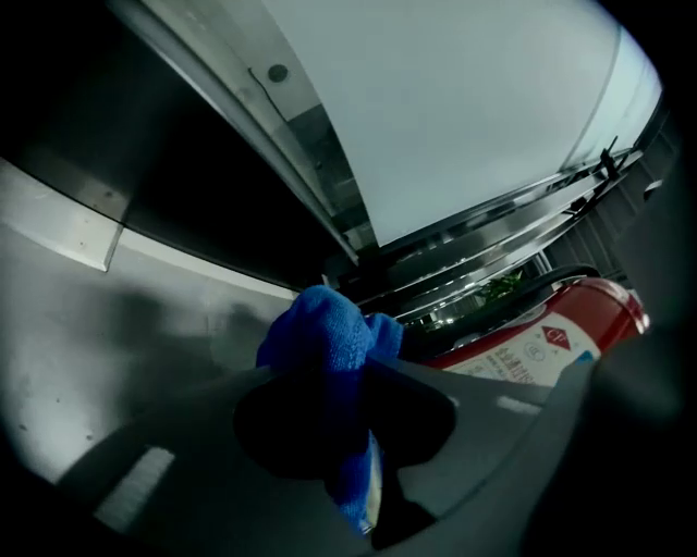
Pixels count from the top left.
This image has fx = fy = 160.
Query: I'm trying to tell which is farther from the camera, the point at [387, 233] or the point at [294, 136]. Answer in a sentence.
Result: From the camera's viewpoint, the farther of the point at [387, 233] and the point at [294, 136] is the point at [387, 233].
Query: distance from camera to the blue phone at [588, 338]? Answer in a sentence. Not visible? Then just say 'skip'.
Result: skip
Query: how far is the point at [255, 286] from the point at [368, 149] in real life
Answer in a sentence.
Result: The distance of the point at [368, 149] from the point at [255, 286] is about 0.251 m.
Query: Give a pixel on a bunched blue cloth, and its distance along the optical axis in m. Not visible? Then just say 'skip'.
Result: [332, 349], 0.082 m
